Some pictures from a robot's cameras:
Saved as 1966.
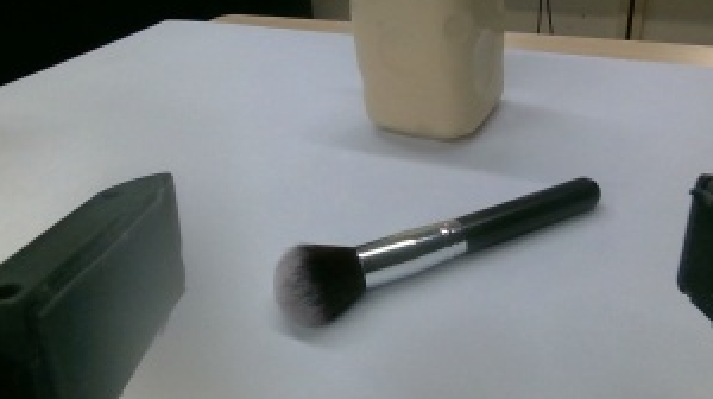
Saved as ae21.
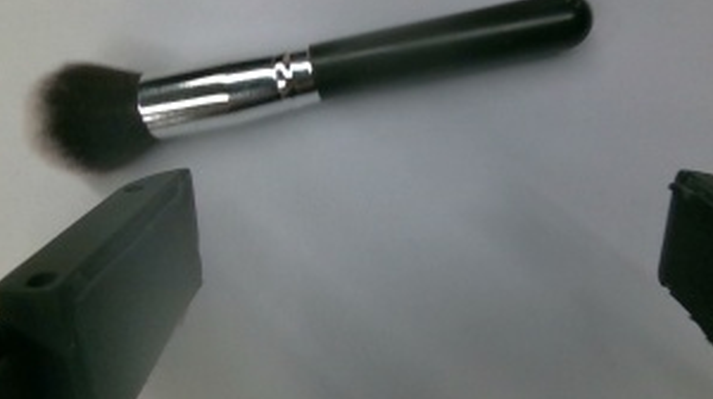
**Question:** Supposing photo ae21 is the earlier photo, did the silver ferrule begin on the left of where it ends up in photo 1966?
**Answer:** yes

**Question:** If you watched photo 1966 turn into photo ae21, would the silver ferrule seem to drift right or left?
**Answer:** left

